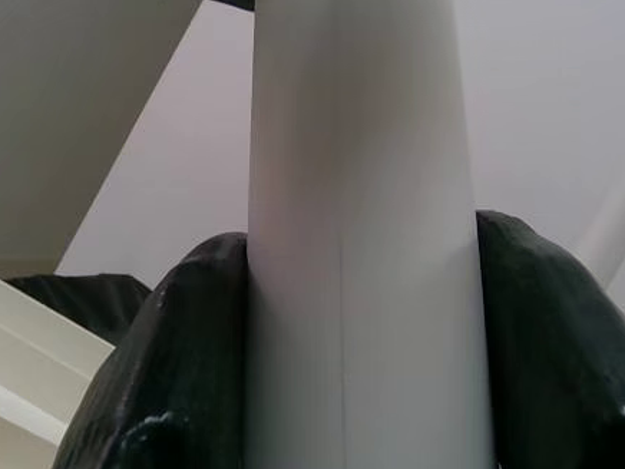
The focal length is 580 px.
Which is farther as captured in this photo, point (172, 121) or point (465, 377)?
point (172, 121)

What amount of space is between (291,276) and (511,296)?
0.093ft

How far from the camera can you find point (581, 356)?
6.2cm

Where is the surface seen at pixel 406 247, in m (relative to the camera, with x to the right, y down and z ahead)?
(0.012, 0.002, 0.077)

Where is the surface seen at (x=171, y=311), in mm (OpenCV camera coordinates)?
(-17, 9, 70)

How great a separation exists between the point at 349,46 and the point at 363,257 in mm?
31

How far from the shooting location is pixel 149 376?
0.206 feet

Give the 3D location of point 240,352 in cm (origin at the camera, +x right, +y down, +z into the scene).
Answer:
(-1.0, 1.6, 7.8)

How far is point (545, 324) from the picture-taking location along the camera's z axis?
0.067 m

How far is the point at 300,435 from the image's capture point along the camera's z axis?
7.4 centimetres

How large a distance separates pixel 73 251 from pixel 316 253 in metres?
0.808

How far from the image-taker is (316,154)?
80 mm

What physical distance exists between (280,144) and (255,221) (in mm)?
12

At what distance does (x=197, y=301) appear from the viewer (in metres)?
0.073

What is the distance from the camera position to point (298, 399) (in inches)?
2.94

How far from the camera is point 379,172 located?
0.079 m

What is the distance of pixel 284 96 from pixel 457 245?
33 millimetres

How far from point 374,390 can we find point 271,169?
34 millimetres

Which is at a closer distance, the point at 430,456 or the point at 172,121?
the point at 430,456

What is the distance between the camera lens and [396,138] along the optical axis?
0.263ft
